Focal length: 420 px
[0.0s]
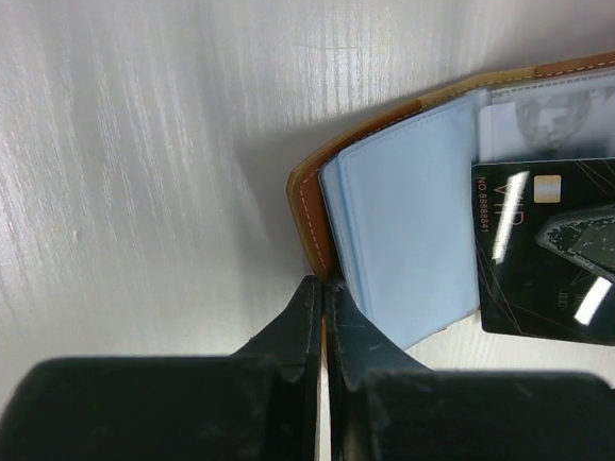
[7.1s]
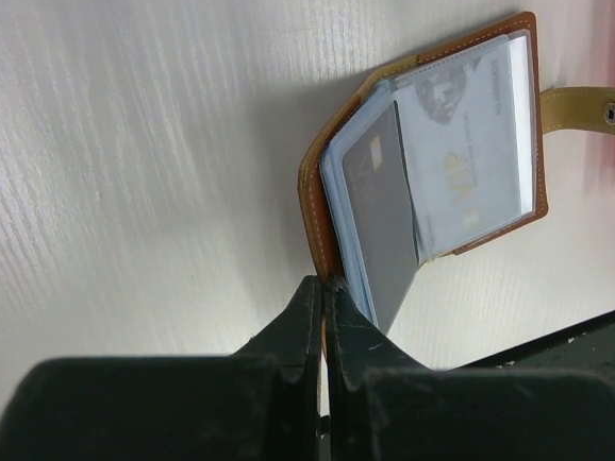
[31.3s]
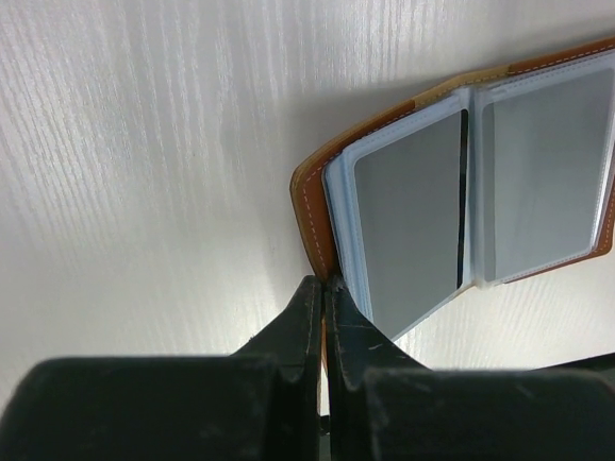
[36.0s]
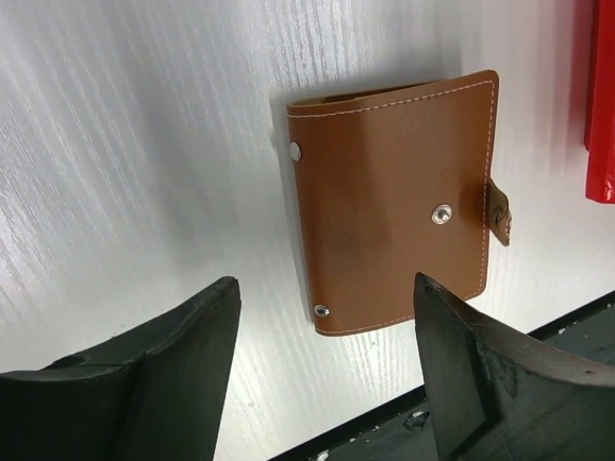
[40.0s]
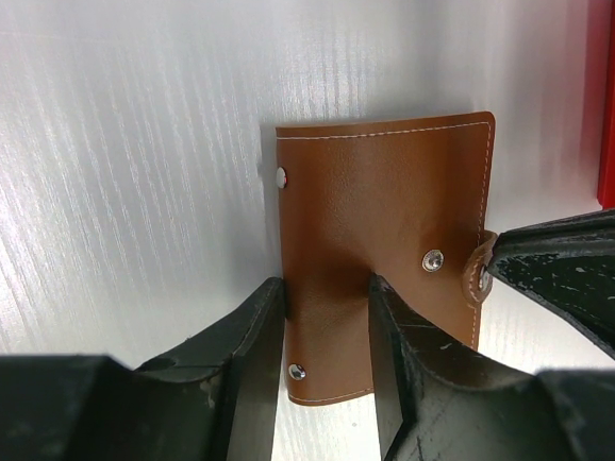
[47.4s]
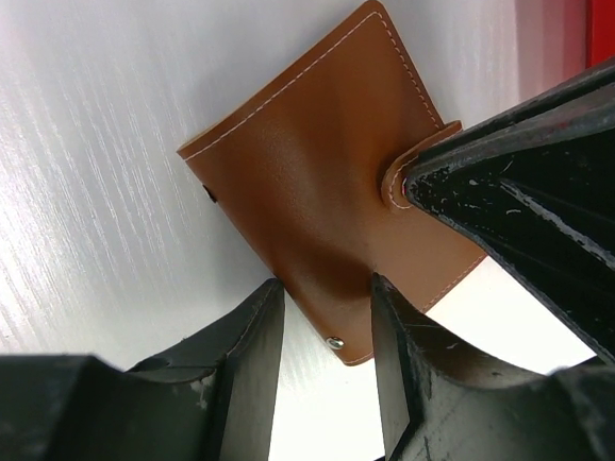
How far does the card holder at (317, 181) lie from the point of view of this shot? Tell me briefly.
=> The card holder at (317, 181) sits about 0.133 m away.
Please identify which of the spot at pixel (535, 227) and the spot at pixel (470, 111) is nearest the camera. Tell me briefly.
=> The spot at pixel (535, 227) is in front.
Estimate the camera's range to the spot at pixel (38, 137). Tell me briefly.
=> It's 0.115 m away.
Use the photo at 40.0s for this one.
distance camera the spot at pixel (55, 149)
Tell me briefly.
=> Depth: 0.118 m.
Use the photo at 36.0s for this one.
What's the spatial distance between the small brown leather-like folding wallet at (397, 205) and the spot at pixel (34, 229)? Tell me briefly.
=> About 0.126 m apart.
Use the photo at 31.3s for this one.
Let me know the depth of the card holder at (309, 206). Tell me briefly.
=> Maybe 0.122 m.
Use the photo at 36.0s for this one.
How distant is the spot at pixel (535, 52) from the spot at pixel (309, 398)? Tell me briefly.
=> Straight line: 0.197 m.
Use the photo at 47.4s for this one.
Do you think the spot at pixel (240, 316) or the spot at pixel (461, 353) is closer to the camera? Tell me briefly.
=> It looks like the spot at pixel (461, 353) is nearer.
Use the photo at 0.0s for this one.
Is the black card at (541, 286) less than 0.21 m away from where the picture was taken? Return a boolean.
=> true
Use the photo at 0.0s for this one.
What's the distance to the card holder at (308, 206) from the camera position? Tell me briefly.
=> About 0.123 m.
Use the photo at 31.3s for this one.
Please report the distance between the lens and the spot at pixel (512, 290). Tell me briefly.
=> About 0.213 m.
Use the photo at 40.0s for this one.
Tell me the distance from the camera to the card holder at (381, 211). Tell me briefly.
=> Estimated at 0.139 m.
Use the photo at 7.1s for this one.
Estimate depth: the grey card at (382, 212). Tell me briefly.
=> Maybe 0.154 m.
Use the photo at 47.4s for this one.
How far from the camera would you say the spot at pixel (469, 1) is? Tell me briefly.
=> The camera is 0.145 m from the spot at pixel (469, 1).
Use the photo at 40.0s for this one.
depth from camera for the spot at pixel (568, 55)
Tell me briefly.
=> Somewhere near 0.161 m.
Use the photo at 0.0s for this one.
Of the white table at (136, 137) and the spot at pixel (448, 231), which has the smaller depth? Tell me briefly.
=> The white table at (136, 137) is closer to the camera.
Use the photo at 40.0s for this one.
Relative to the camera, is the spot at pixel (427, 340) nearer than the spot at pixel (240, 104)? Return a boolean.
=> true
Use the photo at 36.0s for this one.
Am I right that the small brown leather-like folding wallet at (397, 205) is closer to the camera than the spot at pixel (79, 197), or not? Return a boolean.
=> false
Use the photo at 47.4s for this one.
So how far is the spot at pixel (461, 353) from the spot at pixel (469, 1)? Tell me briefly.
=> Estimated: 0.127 m.
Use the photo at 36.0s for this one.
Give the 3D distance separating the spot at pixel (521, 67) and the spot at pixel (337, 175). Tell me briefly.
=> About 0.101 m apart.
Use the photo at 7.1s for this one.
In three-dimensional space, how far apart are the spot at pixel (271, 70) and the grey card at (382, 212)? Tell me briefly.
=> roughly 0.068 m
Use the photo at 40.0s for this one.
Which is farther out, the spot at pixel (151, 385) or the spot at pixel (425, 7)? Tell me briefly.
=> The spot at pixel (425, 7), I'd say.
